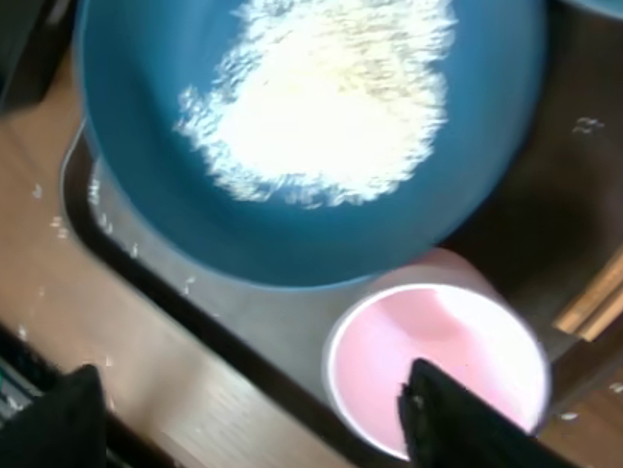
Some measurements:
Find the distance between point (550, 347) and the camera. Answer in centimeters.
26.6
Please report the distance between the lens and point (435, 50). Answer in centimeters.
23.3
Report the depth value at point (517, 330). Answer in centimeters.
18.9
If I'm looking through this camera, how far away is point (92, 39) (centimeters)?
22.9
Does point (456, 179) lie farther from the camera than point (159, 134)? Return a boolean.
false
How far back from the lens is point (450, 440) (centimeters)?
7.6
